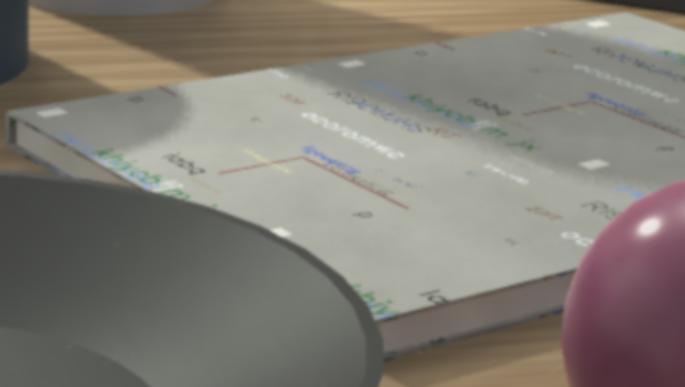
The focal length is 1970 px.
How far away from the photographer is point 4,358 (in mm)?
373

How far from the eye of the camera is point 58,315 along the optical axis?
1.270 feet

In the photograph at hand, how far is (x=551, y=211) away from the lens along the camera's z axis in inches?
17.72

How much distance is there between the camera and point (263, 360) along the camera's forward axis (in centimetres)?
35.7

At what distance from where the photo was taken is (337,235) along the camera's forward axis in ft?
1.404

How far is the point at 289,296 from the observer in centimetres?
36.9

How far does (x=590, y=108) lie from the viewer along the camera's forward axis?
0.526 meters
